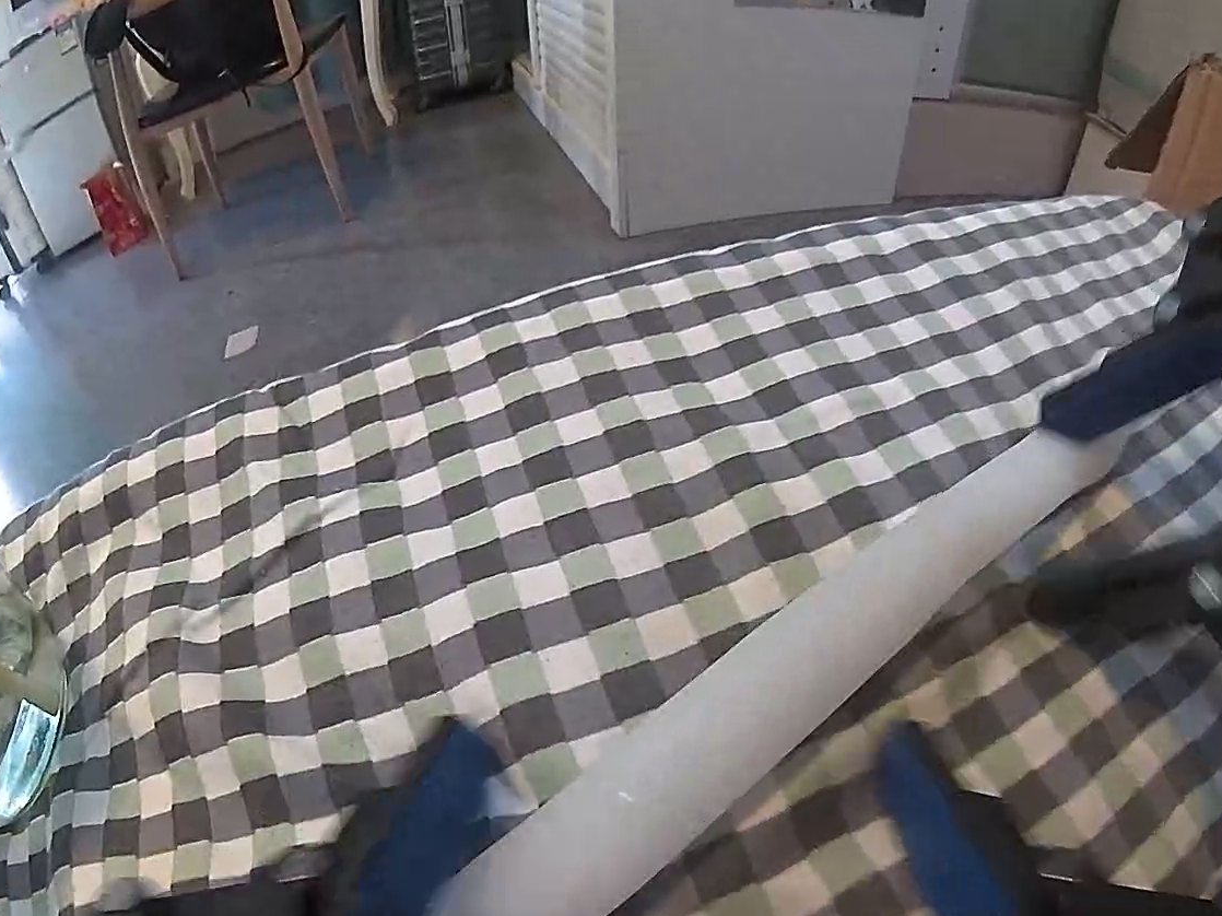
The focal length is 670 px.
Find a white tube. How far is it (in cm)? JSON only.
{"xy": [629, 817], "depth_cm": 10.2}
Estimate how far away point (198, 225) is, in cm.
131.5
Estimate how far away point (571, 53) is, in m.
1.06
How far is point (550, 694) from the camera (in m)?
0.12
